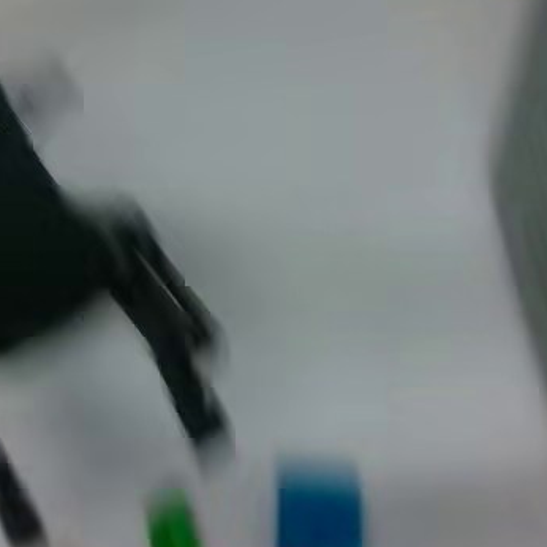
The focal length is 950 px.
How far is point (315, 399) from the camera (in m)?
0.379
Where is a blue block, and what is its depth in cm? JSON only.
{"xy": [320, 513], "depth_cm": 33.1}
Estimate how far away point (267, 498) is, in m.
0.360
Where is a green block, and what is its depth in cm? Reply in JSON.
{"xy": [176, 546], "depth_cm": 32.4}
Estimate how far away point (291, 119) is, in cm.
45.1
